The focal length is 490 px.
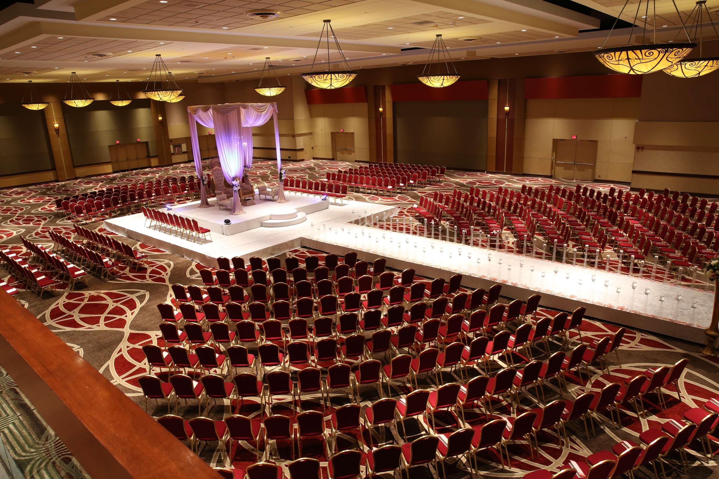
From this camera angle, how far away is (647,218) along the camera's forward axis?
12688mm

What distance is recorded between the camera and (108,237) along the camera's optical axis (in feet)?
43.0

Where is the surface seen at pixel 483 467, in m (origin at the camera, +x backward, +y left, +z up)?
(-5.36, -1.36, -2.51)

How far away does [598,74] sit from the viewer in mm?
20328

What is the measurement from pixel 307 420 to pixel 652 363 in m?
5.35

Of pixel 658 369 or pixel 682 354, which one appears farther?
pixel 682 354

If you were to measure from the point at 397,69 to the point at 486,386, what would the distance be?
2332 centimetres

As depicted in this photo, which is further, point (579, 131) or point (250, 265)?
point (579, 131)

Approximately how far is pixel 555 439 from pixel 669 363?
289 cm

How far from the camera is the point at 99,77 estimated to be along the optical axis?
25.3 meters

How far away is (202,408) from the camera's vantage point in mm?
6652

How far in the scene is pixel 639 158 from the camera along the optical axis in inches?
764

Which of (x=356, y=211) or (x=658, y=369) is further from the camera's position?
(x=356, y=211)

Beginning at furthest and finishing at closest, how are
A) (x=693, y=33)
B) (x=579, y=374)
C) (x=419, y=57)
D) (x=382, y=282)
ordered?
1. (x=419, y=57)
2. (x=693, y=33)
3. (x=382, y=282)
4. (x=579, y=374)

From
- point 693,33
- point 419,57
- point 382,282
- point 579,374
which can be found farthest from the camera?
point 419,57

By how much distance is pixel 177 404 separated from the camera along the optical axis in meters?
6.55

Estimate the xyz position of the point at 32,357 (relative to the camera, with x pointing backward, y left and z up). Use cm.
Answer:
(-196, 131, -47)

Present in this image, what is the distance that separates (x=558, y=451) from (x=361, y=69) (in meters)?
25.6

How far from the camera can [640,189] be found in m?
17.4

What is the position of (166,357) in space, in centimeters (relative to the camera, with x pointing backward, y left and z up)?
(-779, 308, -189)

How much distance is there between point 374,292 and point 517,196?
29.2 ft

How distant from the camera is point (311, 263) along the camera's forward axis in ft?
36.6

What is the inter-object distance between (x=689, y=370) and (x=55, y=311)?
1144 cm
